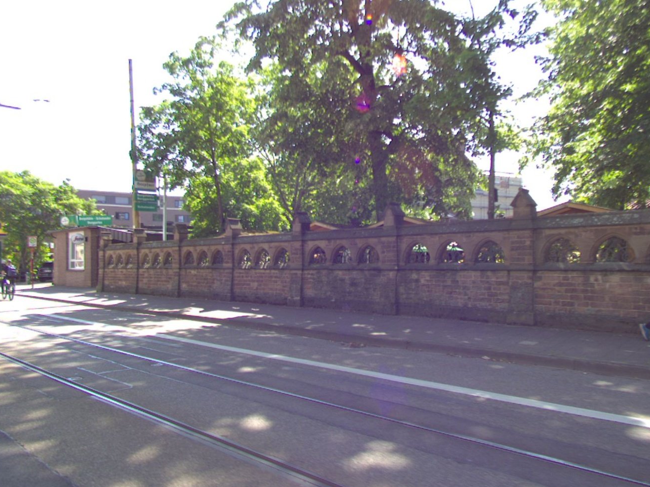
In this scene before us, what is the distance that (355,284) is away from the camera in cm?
1357

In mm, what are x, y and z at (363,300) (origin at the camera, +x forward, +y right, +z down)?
(13352, 1037, 1494)

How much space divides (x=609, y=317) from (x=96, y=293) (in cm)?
2282

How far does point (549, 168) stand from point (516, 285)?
80.7 feet

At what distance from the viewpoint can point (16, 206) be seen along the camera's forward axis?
38.1 meters

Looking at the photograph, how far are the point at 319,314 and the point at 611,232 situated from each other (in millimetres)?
7606

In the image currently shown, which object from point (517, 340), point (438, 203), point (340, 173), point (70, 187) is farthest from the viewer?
point (70, 187)

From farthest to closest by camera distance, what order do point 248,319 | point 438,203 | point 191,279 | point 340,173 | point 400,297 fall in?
point 340,173
point 191,279
point 438,203
point 248,319
point 400,297

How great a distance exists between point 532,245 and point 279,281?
808cm

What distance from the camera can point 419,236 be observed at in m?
12.2

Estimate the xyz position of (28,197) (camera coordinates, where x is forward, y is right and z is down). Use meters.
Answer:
(38.77, -22.51, -3.36)

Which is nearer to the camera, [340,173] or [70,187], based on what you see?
[340,173]

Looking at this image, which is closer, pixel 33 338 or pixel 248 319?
pixel 33 338

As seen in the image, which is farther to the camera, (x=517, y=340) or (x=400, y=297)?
(x=400, y=297)

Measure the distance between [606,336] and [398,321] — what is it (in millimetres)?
4599

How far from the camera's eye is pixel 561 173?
29575 millimetres

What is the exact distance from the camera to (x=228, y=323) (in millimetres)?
13300

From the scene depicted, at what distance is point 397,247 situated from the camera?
12.6 metres

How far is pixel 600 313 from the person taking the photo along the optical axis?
9.30 metres

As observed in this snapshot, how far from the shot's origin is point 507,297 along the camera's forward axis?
1057 cm

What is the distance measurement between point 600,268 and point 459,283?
3.04m

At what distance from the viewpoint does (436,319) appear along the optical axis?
11740mm

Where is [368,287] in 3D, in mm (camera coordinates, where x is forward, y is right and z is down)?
(13241, 1184, 1141)
